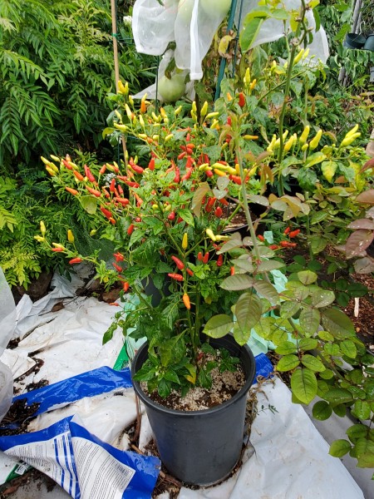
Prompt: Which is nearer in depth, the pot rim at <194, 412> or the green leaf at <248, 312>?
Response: the green leaf

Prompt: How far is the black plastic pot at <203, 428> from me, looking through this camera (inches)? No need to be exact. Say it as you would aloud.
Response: forty-two inches

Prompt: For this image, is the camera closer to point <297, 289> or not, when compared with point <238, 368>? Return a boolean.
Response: true

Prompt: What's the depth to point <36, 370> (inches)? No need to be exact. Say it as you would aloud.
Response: sixty inches

